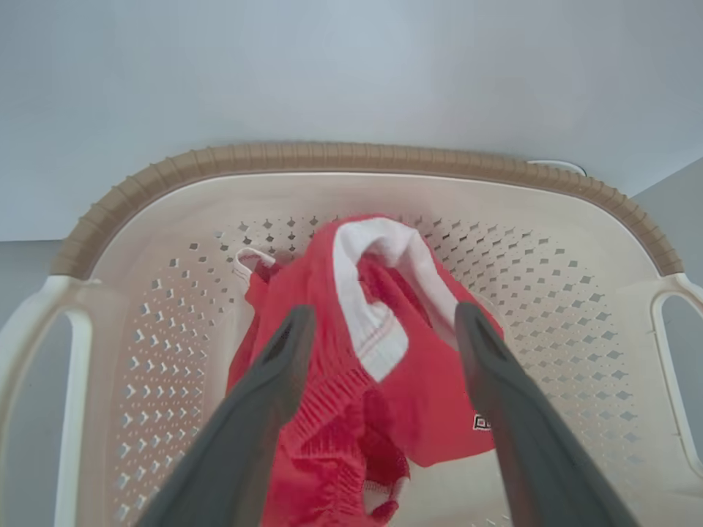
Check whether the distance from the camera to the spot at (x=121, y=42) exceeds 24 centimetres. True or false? False
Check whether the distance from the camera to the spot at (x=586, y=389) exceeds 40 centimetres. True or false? False
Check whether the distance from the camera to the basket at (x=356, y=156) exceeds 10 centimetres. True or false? True
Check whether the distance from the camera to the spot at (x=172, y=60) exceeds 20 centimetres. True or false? False
